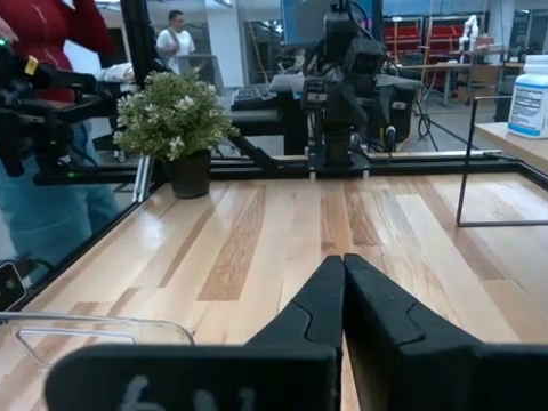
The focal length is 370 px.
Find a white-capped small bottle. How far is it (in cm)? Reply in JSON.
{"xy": [542, 85], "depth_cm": 37.4}
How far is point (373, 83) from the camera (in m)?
0.58
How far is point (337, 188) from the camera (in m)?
0.69
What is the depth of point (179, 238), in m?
0.53
